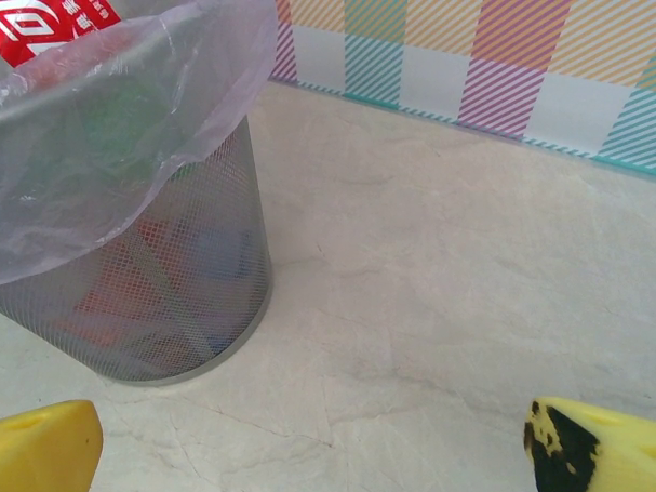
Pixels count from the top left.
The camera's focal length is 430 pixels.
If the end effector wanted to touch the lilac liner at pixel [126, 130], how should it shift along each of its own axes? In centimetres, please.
It's 7.3 cm left, 4.5 cm up and 10.5 cm forward.
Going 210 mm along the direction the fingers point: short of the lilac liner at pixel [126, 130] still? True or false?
False.
